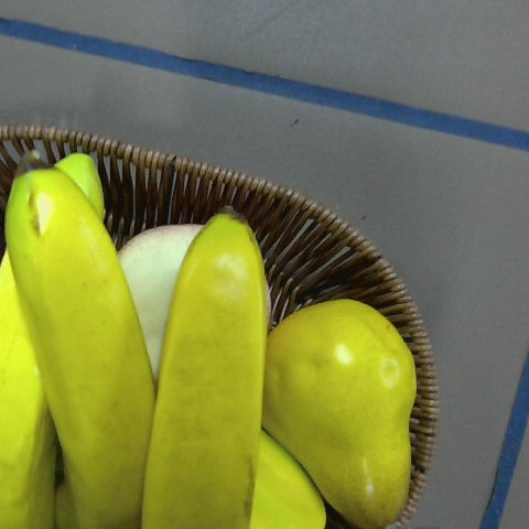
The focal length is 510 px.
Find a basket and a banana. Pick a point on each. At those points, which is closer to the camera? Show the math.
Basket: pixel (319, 259), depth ≈ 25.8 cm
Banana: pixel (204, 449), depth ≈ 17.4 cm
Depths: 17.4 < 25.8
Closer: banana
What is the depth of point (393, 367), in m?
0.209
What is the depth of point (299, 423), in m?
0.212
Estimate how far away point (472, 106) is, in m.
0.277
